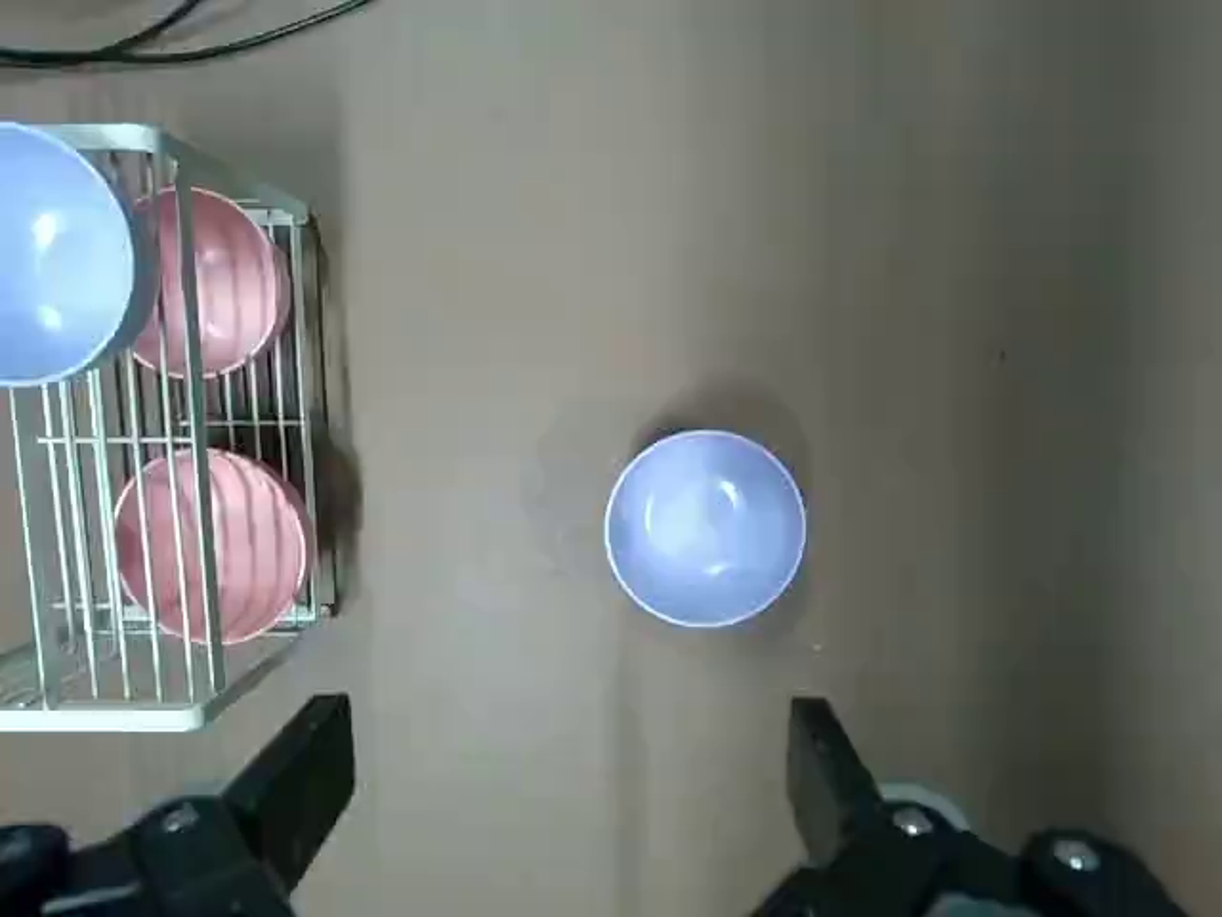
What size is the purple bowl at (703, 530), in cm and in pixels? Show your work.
Actual size ≈ 13.8 cm
Opposite edges: (604, 529), (806, 529)
Size in pixels = 806 - 604 = 202 px
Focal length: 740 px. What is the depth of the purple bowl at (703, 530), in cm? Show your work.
Distance = focal length · actual size / size in pixels = 740 · 13.8 / 202 = 50.6 cm
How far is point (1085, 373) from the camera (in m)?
0.529
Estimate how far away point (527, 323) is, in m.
0.542
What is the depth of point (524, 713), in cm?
57.6
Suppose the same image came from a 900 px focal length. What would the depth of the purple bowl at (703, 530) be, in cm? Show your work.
Distance = focal length · actual size / size in pixels = 900 · 13.8 / 202 = 61.5 cm
